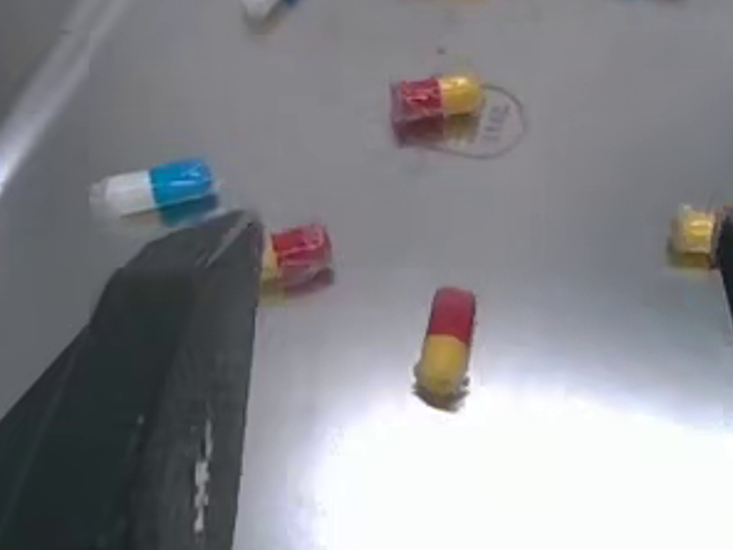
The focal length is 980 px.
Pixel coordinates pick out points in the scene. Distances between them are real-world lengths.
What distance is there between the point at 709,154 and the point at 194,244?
0.122m

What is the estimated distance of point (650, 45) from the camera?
196 mm

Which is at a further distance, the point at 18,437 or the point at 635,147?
the point at 635,147

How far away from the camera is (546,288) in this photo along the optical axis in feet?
0.551

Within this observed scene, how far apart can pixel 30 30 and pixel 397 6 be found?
77 millimetres

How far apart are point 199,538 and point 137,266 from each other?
25 mm

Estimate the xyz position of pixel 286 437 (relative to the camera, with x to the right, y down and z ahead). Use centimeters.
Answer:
(-1.2, 2.5, 15.6)

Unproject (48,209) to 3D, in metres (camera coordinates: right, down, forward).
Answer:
(-0.058, -0.012, 0.182)

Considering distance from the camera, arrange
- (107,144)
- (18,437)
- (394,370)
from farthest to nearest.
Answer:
1. (107,144)
2. (394,370)
3. (18,437)

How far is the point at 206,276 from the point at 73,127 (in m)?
0.123

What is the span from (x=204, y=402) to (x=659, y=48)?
15.0 centimetres

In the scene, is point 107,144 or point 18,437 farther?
point 107,144

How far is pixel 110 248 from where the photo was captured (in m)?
0.177

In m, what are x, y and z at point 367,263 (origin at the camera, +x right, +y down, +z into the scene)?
(0.000, -0.002, 0.173)

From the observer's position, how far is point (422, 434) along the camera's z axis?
156 millimetres

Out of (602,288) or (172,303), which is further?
(602,288)

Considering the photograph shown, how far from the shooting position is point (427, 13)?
204 mm

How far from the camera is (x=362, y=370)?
16.2 cm

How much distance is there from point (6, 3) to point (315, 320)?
0.314 feet

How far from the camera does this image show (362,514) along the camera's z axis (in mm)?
150

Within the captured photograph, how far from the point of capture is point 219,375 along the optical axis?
0.272 feet

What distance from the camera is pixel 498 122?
18.8 cm

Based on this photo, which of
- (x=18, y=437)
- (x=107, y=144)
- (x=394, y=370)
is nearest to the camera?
(x=18, y=437)
